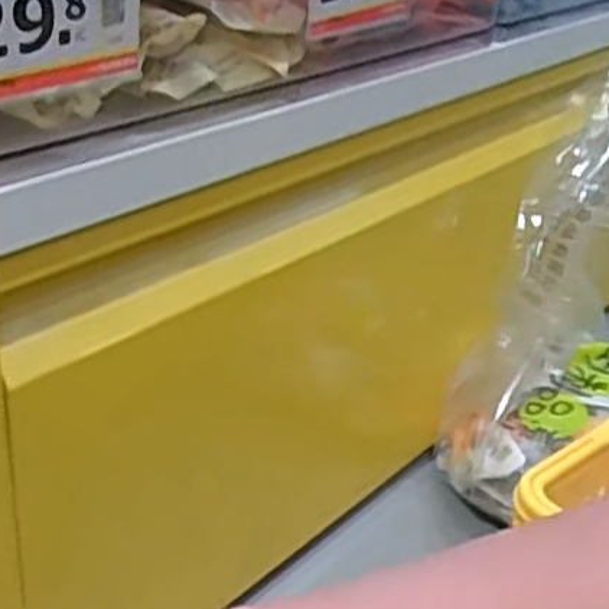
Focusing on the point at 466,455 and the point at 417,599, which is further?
the point at 466,455

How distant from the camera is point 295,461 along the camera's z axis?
2.830 feet

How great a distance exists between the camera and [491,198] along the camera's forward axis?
2.730 ft

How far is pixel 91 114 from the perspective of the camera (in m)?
0.446

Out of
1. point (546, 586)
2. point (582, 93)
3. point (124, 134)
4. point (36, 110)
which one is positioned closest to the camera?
point (546, 586)

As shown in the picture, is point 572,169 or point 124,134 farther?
point 572,169

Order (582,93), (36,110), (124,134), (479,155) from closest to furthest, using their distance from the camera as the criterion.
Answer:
(36,110) → (124,134) → (479,155) → (582,93)

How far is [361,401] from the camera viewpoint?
0.871 meters

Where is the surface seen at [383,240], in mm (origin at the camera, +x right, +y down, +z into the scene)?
(71, -58, 896)

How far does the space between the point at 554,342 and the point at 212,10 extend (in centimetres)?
44.9

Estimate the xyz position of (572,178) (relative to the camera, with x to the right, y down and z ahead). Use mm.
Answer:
(223, -105, 824)

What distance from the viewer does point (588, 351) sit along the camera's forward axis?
85.4 centimetres

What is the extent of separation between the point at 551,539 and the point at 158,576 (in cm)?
58.5

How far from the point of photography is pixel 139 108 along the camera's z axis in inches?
18.60

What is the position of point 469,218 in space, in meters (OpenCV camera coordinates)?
(0.143, -0.074, 0.860)

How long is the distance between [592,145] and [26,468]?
0.537 m

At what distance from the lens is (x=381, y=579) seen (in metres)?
0.313

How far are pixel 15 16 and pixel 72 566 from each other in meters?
0.532

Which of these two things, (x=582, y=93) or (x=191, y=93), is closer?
(x=191, y=93)

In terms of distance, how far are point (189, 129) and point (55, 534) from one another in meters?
0.429

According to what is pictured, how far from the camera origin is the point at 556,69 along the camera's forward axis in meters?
0.797

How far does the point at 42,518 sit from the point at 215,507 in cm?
14.1

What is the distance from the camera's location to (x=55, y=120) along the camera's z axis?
1.432 feet
